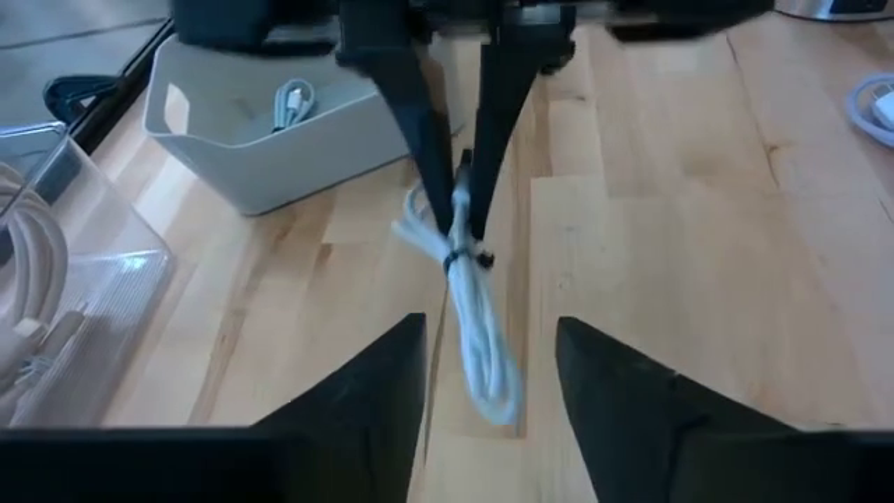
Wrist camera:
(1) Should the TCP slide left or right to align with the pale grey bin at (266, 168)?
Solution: left
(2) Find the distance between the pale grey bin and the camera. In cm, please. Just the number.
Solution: 28.4
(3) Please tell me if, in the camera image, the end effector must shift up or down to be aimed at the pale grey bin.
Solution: up
